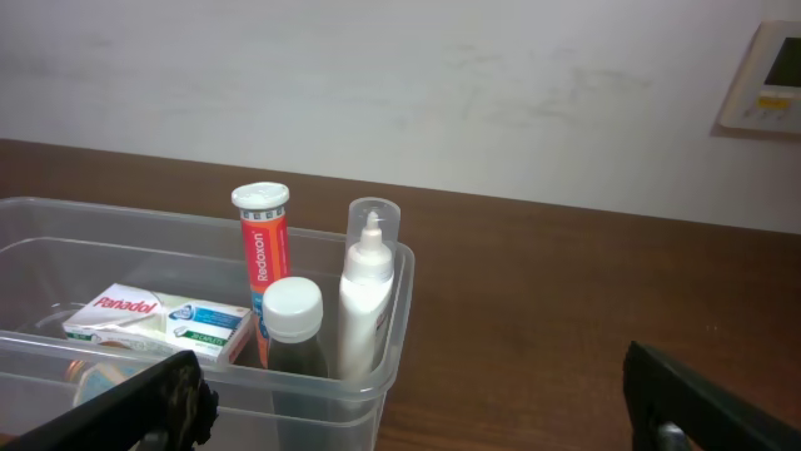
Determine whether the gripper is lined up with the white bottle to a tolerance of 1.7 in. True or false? false
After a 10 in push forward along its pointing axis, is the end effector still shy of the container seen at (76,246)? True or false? false
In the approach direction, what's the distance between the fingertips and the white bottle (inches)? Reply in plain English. The forward offset of the white bottle from the gripper's fingertips along the tool axis is 5.2 in.
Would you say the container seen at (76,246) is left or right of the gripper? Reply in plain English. To reach the container seen at (76,246), the hand has to go left.
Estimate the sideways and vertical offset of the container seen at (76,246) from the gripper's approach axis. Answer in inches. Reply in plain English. In the gripper's frame, pointing the fingers straight at the container seen at (76,246) calls for a shift of 10.2 in left and 3.1 in down.
